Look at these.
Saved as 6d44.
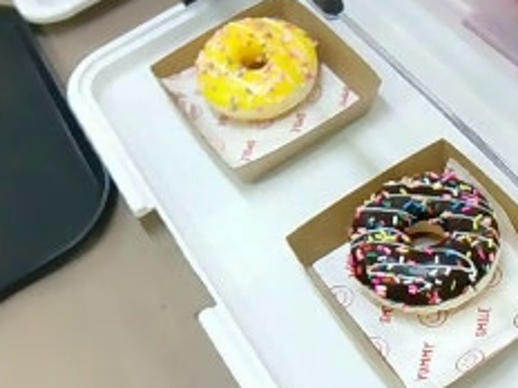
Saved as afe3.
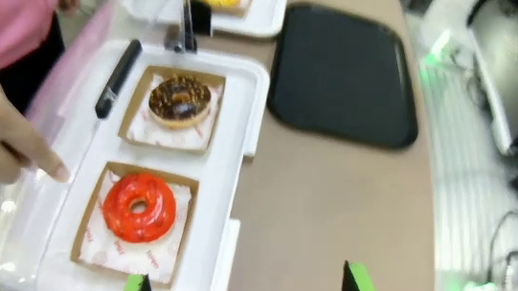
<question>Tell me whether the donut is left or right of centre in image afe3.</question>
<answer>left</answer>
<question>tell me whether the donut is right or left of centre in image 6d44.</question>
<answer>right</answer>
